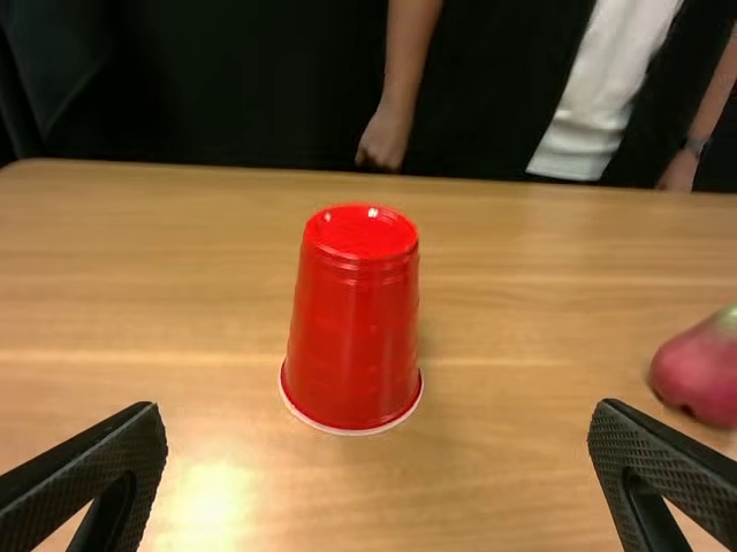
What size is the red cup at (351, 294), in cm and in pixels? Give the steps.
Real size ≈ 13.5 cm
Opposite edges: (351, 205), (351, 432)
Apparent size = 432 - 205 = 227 px
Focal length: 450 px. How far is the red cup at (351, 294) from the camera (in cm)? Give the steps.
Depth = focal length · real size / apparent size = 450 · 13.5 / 227 = 26.8 cm
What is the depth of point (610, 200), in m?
0.606
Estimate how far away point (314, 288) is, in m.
0.235
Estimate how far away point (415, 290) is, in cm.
25.2
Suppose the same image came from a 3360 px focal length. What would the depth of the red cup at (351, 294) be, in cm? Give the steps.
Depth = focal length · real size / apparent size = 3360 · 13.5 / 227 = 199.8 cm
